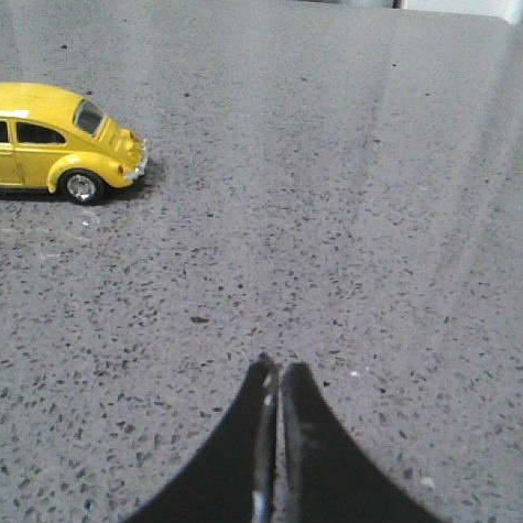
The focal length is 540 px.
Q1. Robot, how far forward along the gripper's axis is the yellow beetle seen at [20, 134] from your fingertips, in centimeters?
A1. Approx. 12.9 centimeters.

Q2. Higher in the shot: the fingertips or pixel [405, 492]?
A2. The fingertips.

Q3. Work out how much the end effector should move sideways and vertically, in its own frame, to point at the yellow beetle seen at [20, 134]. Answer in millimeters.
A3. Left by 106 millimeters / up by 38 millimeters.

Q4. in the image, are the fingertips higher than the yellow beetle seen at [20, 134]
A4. No.

